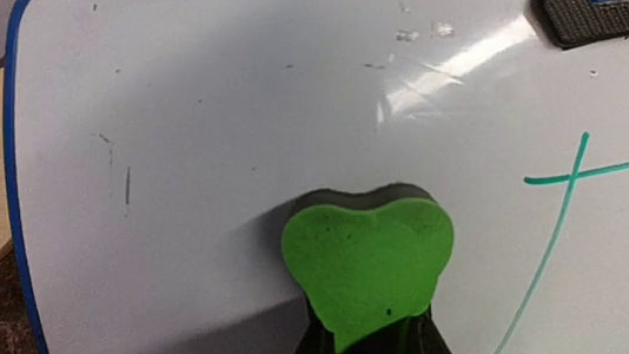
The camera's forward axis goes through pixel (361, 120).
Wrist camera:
Tell me the coordinates of the green eraser in the camera's frame of reference, where the axes are x forward, y right, z up, in millimetres. -> [87, 1, -30]
